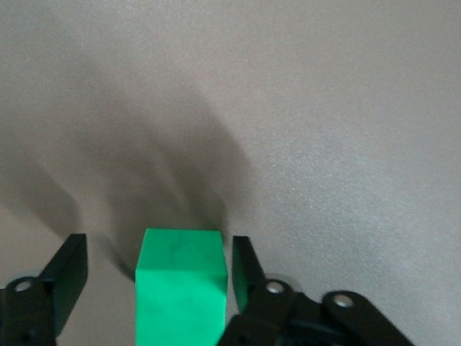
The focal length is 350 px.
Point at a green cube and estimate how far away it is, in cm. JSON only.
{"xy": [181, 270], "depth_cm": 12.3}
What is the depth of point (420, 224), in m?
0.150
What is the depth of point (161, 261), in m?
0.129
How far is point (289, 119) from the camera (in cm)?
14.7
